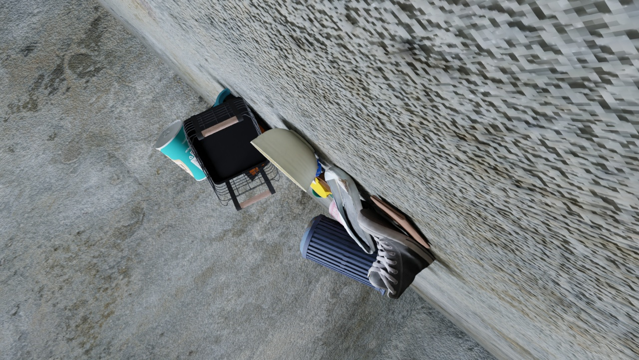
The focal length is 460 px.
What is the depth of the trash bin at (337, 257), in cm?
122.1
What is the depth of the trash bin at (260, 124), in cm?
127.0
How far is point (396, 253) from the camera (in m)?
0.85
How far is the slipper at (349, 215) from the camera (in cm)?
95.4
